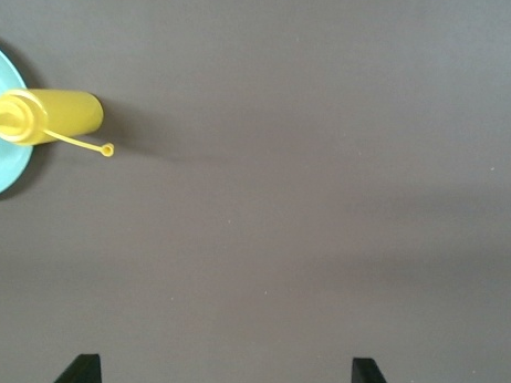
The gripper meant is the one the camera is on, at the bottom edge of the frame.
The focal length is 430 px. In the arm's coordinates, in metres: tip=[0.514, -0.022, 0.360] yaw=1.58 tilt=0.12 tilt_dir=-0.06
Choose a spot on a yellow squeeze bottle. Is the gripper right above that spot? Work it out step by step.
Yellow squeeze bottle: at (23, 115)
Where the gripper would land: (248, 190)
Gap right in the picture ≈ -0.179 m
Gap up in the picture ≈ 0.093 m
Picture right, in the arm's axes = (cos(yaw), sin(yaw)) = (cos(1.58), sin(1.58)) = (-0.009, 1.000)
Picture up, in the arm's axes = (-sin(yaw), cos(yaw)) = (-1.000, -0.009)
Move = gap right * picture right + gap up * picture up = -0.179 * (-0.009, 1.000) + 0.093 * (-1.000, -0.009) = (-0.091, -0.180) m
New position = tip + move = (0.514, -0.022) + (-0.091, -0.180) = (0.423, -0.202) m
Length of the move = sqrt((-0.091)^2 + (-0.180)^2) = 0.202 m
Lined up (within 0.02 m)? 0.202 >= 0.02, so no
